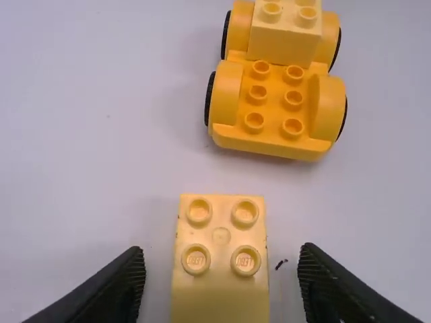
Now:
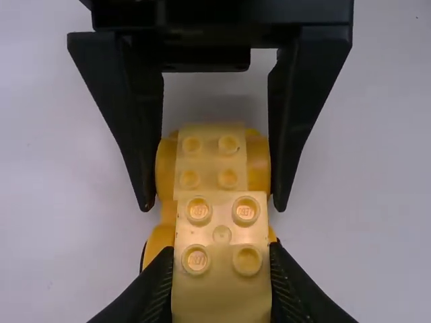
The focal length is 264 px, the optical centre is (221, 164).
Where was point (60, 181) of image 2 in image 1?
[125, 43]
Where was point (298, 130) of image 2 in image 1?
moved
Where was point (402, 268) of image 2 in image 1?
out of view
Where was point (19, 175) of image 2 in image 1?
[87, 34]
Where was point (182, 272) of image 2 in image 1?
moved
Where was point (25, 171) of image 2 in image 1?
[92, 32]
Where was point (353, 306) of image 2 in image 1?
[399, 177]
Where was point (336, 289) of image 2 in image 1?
[384, 161]
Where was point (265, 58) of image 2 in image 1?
out of view
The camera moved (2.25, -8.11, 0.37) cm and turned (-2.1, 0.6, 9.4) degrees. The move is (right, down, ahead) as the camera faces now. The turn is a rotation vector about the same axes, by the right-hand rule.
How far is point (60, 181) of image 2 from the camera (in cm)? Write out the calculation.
Match in image 1: (125, 43)
Lens distortion: small
Without the rotation = (125, 43) rotated by (2.1, -0.6, -9.4) degrees = (101, 49)
Shift in y = 49 − 181 = -132 px
Pixels from centre = 49 − 164 = -115 px
Depth = (focal length × move down − pixels from centre × move ahead) / shift = (264 × (-8.11) − (-115) × 0.37) / (-132) = (-2141.04 − (-42.55)) / (-132) = -2098.49 / (-132) = 15.9 cm
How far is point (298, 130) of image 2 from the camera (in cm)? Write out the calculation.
Match in image 1: it moved, so can't triangulate
Depth by eye ≈ 10.8 cm
